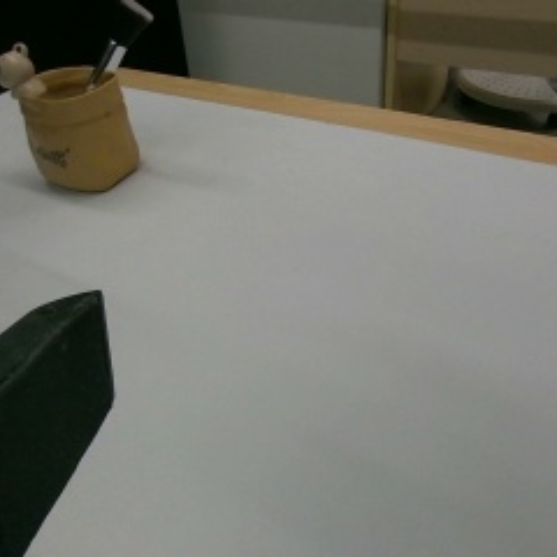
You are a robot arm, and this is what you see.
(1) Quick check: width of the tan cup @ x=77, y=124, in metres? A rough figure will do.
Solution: 0.08 metres
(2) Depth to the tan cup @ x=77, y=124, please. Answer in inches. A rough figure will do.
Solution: 14 inches
